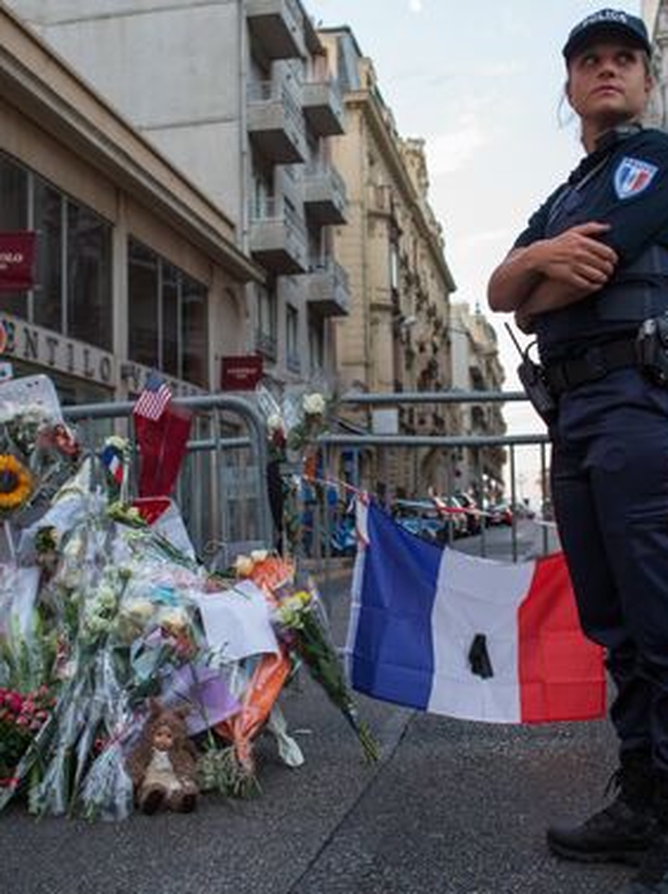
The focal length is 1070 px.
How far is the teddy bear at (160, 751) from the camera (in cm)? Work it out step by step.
Edges: (158, 701), (168, 810)
Physical span: about 32.9 cm
Span in the image = sqrt((168 - 158)^2 + (810 - 701)^2) = 109 px
Depth = focal length * physical span / span in the image = 1070 * 32.9 / 109 = 323.0 cm
